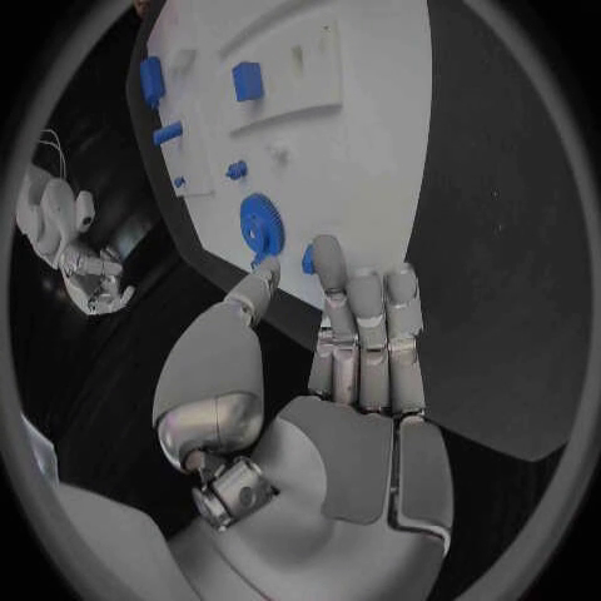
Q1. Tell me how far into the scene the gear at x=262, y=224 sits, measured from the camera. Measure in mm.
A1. 158

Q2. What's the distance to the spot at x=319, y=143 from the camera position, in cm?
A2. 9.9

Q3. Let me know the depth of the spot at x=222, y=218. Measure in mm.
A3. 229

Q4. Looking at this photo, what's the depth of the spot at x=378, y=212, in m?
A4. 0.106

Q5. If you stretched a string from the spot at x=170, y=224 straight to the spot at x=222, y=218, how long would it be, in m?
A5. 0.420

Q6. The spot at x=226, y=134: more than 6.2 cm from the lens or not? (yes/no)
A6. yes

